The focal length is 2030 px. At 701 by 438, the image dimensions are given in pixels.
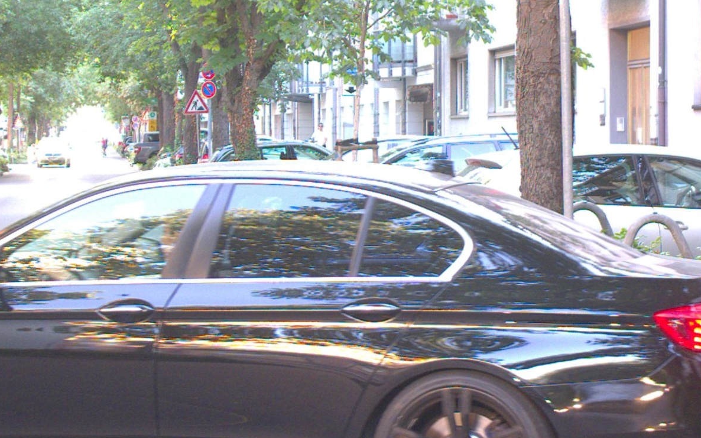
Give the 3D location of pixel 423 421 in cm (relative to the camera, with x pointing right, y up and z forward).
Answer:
(27, -76, 764)

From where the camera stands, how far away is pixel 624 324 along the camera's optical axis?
7.43 metres

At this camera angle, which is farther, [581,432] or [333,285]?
[333,285]

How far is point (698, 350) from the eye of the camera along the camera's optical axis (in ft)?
24.4

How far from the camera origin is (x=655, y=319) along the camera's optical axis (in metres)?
7.57

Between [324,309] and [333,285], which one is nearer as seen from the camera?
[324,309]

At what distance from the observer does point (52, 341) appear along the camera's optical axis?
7.96m

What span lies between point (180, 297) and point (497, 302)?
1.25 meters

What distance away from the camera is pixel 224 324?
306 inches

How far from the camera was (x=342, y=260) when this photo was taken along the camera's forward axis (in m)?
8.77

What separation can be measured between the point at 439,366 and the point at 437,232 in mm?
542

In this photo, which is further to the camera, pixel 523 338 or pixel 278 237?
pixel 278 237

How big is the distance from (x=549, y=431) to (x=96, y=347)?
5.98 feet

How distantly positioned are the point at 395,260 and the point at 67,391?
139cm

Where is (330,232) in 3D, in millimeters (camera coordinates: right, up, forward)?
(-89, -59, 8868)

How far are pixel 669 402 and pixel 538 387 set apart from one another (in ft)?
1.56

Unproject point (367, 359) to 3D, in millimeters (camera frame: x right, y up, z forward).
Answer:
(64, -521, 7610)

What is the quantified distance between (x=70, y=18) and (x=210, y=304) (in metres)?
70.8

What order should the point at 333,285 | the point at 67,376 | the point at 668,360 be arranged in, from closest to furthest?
the point at 668,360 → the point at 67,376 → the point at 333,285

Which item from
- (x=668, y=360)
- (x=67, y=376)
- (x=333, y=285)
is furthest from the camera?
(x=333, y=285)

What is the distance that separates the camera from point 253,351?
302 inches

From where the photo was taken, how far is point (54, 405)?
790 cm

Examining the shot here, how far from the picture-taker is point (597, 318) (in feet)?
24.8
